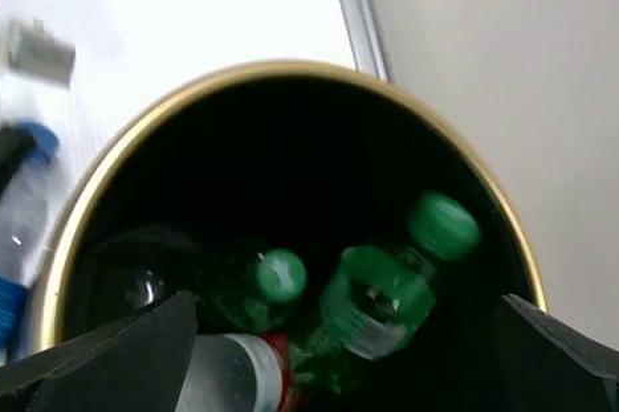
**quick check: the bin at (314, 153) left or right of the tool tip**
Left.

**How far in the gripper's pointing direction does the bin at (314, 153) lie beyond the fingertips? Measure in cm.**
About 12.3 centimetres.

